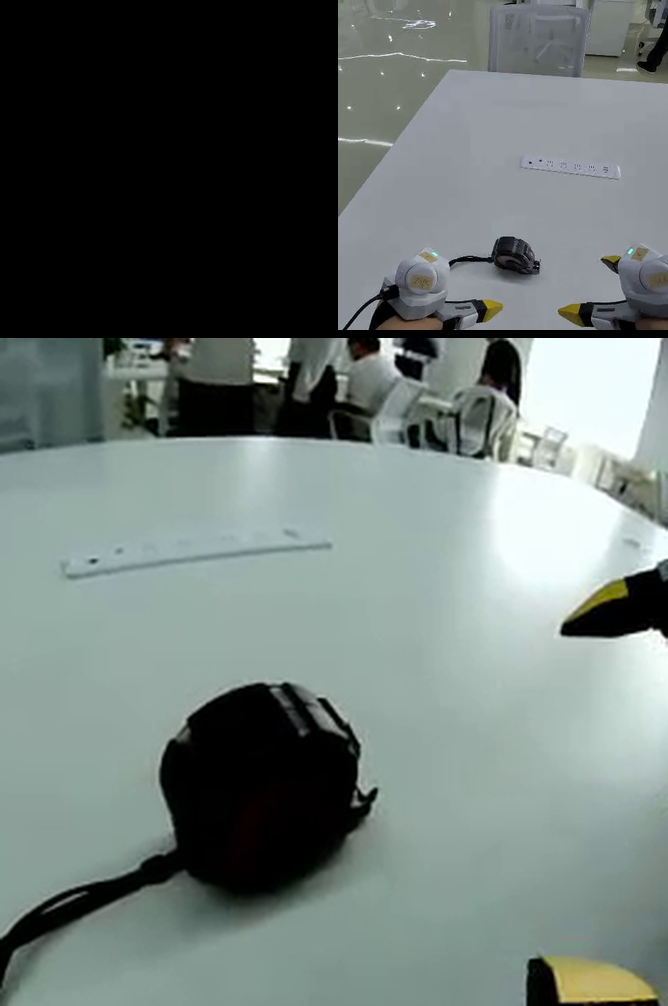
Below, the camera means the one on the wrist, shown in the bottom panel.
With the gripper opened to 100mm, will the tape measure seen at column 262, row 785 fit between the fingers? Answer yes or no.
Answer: Yes.
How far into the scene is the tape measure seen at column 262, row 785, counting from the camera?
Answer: Approx. 206mm.
